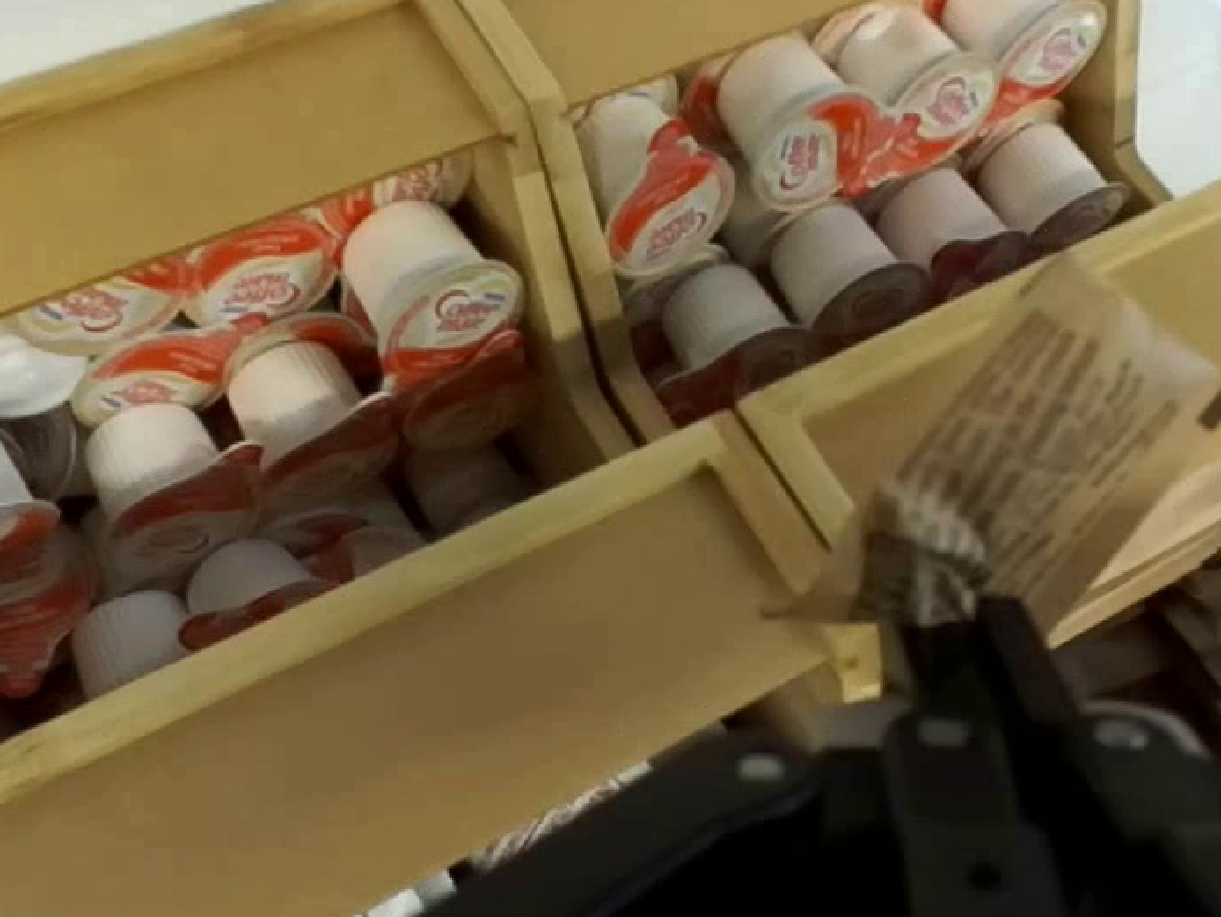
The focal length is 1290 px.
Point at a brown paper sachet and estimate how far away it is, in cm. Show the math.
Location: (1049, 412)
Edge pixels: (917, 624), (1153, 322)
Apparent size = √((1153 − 917)² + (624 − 322)²) = 383 px
True size ≈ 4.5 cm
Distance = focal length × true size / apparent size = 1290 × 4.5 / 383 = 15.2 cm
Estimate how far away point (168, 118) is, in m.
0.255
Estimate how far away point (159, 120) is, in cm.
25.5
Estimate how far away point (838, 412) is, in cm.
23.5
